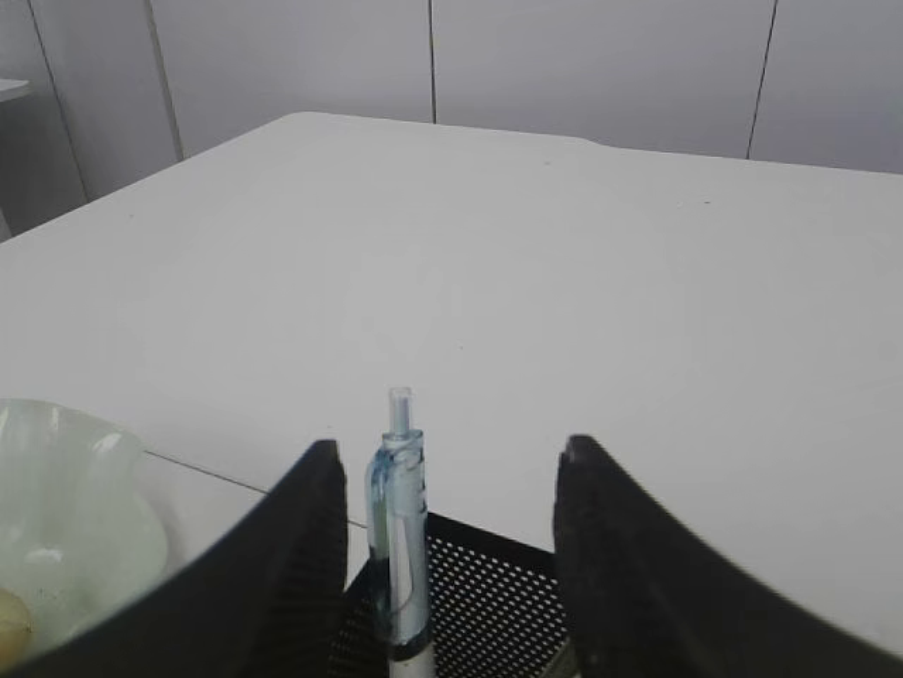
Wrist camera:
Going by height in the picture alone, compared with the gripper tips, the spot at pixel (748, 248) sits higher.
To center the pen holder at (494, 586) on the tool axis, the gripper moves 1 cm right and 7 cm down.
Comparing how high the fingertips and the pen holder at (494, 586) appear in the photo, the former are higher.
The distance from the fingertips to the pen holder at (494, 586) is 8 cm.
